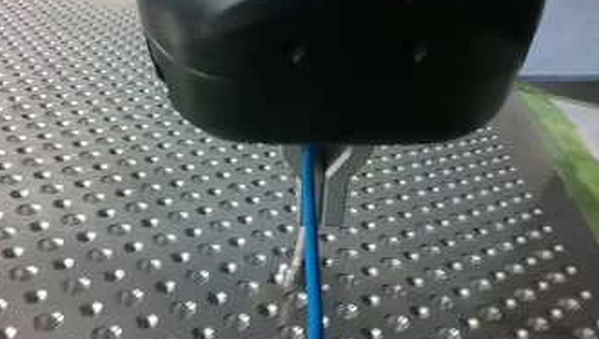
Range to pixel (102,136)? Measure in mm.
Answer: approximately 313 millimeters
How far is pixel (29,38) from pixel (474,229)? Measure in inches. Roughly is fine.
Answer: approximately 15 inches
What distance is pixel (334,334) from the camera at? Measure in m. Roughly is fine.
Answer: approximately 0.20 meters
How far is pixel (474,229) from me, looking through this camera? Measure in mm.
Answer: approximately 298 millimeters
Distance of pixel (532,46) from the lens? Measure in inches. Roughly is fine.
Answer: approximately 27 inches
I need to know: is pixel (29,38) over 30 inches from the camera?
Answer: no
